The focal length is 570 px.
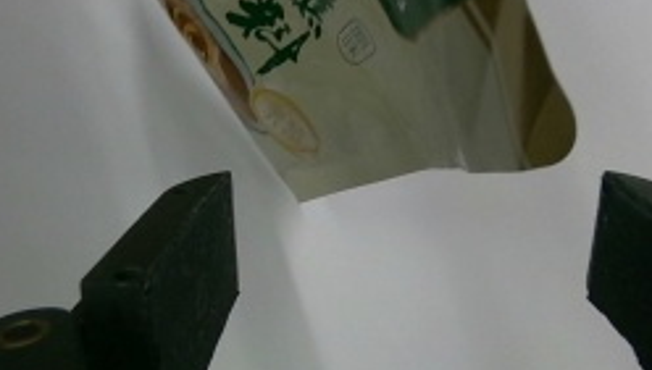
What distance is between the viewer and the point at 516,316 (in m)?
0.261

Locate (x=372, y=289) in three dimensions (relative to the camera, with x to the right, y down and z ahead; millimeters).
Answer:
(21, 46, 253)

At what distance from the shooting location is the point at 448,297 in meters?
0.258

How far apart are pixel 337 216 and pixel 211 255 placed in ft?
0.566

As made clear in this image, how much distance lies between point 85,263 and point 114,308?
0.186 m

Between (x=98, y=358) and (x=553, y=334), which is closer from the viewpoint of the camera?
(x=98, y=358)

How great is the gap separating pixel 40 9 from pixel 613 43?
286 mm

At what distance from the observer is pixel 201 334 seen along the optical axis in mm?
80

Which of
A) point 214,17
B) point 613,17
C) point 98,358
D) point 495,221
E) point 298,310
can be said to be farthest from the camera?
point 613,17

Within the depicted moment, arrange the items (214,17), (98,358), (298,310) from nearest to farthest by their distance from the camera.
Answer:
1. (98,358)
2. (214,17)
3. (298,310)

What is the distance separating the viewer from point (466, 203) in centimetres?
26.8

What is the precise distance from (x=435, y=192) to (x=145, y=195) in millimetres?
128

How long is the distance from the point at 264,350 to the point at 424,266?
0.260 ft

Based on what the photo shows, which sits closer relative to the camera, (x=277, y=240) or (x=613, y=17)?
(x=277, y=240)

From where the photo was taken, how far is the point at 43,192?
23.9 cm

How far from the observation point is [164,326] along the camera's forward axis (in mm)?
70

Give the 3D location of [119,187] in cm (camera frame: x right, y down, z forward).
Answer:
(-8.5, 0.1, 24.4)

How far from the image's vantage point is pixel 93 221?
24.0 centimetres

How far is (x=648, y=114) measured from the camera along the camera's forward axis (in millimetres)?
296

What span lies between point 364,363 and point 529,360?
0.256ft

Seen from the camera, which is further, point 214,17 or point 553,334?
point 553,334

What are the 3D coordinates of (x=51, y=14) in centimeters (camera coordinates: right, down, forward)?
(-11.9, -7.4, 25.4)

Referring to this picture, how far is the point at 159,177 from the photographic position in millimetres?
248
